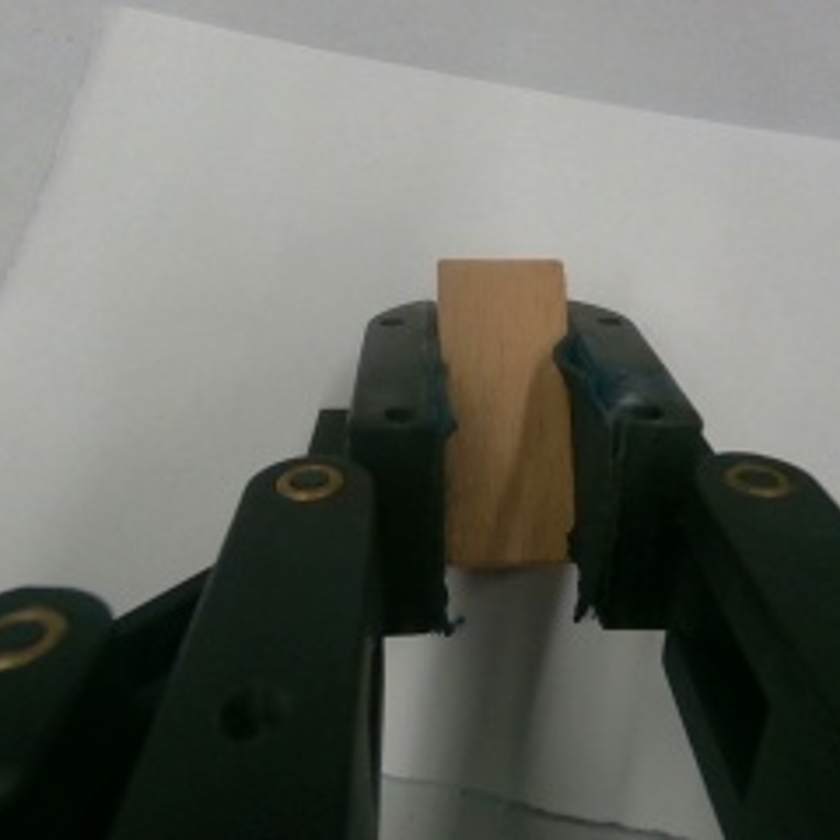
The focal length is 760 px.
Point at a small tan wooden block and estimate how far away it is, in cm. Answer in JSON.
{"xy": [502, 295], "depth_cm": 9.9}
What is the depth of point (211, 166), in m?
0.12
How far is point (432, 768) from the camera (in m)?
0.10
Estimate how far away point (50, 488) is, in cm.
10.5
